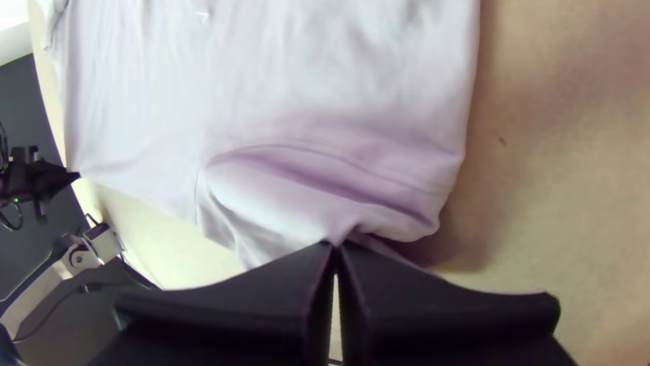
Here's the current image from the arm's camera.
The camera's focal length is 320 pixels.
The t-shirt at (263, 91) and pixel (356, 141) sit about 0.058 m from each other.
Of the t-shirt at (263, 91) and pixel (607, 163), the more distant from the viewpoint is the t-shirt at (263, 91).
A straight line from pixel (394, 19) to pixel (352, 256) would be 0.089 m long.
